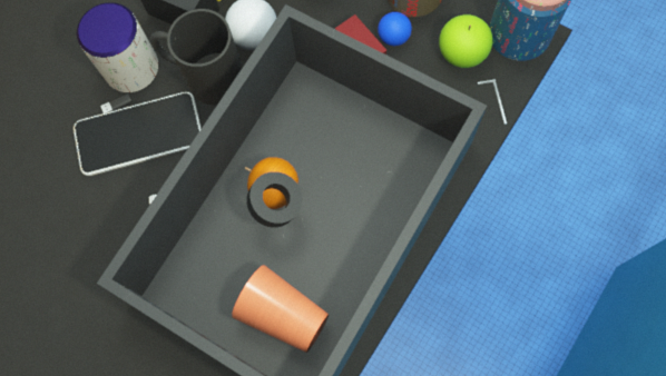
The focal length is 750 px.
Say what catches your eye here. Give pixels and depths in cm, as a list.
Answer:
- jar (531, 3): 84.5 cm
- ball (250, 21): 93.0 cm

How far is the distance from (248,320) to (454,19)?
0.445m

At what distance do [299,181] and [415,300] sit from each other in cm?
79.1

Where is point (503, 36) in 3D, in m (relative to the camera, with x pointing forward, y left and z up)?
(0.931, -0.210, 0.187)

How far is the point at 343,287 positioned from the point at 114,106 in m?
0.379

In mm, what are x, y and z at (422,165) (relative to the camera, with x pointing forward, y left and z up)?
(933, -110, 28)

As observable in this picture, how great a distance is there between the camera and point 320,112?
958mm

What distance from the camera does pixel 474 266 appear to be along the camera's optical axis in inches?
65.59

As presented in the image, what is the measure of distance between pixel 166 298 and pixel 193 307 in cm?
3.5

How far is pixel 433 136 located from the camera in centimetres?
94.3

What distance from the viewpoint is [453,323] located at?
163.2 centimetres

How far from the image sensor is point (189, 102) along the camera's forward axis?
37.87 inches

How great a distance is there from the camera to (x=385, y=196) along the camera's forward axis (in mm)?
923

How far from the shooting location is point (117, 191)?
3.080 feet

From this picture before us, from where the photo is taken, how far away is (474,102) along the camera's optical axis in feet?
2.719
